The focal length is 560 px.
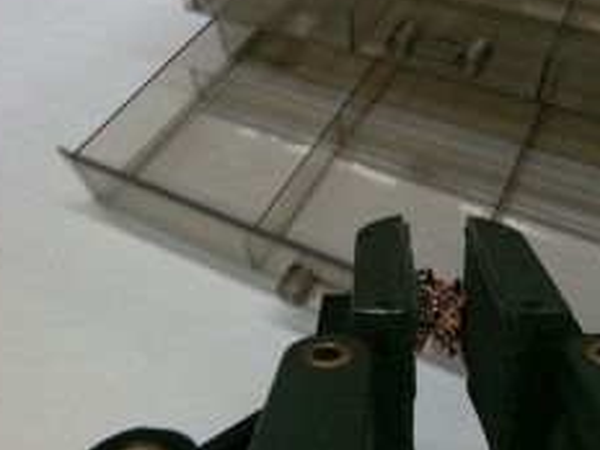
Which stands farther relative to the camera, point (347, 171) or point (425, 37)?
point (347, 171)

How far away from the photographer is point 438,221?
0.678 feet

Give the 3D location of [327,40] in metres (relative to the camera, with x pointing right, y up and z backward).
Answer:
(0.011, 0.069, -0.212)

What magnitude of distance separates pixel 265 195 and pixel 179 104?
0.231ft

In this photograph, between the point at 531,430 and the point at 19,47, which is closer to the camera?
the point at 531,430

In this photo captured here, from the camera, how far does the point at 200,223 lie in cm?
19.7

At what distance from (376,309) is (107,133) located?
0.186 metres

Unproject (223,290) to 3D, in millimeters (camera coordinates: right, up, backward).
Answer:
(-26, -23, -202)

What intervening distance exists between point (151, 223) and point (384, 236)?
143 millimetres

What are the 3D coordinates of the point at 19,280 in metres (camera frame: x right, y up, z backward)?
(-0.100, -0.020, -0.218)

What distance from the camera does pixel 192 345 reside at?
0.191 m

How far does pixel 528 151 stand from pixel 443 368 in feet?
0.333

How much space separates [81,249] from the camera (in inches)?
8.78

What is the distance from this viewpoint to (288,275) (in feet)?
0.588

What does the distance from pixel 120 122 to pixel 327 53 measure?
0.090 meters

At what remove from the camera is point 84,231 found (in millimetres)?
228

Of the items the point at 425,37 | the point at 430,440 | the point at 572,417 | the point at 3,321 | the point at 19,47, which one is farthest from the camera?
the point at 19,47

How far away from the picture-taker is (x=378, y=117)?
244mm

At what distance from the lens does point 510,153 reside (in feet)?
0.726

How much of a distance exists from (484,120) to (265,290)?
0.115 m

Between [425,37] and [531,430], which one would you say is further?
[425,37]

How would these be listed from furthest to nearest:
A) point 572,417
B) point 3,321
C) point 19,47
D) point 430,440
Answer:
point 19,47 > point 3,321 > point 430,440 > point 572,417

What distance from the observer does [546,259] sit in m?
0.189
